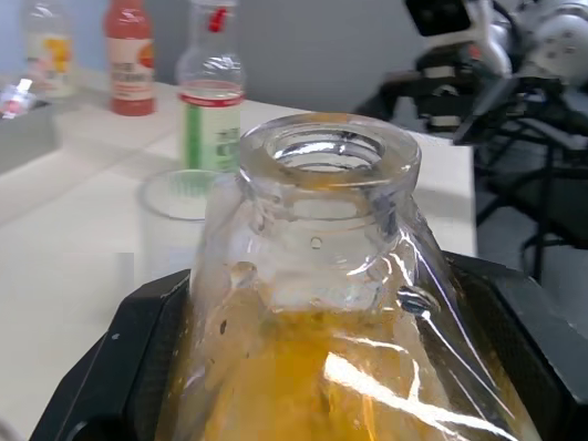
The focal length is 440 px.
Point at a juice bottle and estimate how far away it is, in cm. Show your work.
Pixel: (126, 24)
Opposite edges: (108, 44), (152, 40)
Apparent size = √((152 - 108)² + (44 - 40)²) = 44 px
Physical size ≈ 6.0 cm
Distance from the camera = focal length · physical size / apparent size = 440 · 6.0 / 44 = 60.0 cm
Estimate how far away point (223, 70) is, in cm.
38.3
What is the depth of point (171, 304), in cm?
7.6
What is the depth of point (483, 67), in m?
0.31
